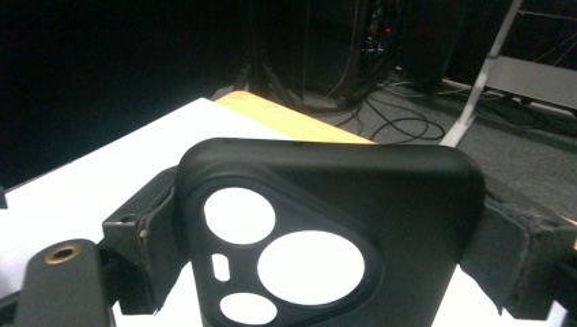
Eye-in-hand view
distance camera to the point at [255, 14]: 4.4 feet
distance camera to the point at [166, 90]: 4.1 feet
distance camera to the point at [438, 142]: 5.0 feet
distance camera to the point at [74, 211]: 1.2 feet
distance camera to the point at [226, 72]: 5.0 feet
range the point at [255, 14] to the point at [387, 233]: 4.8 feet
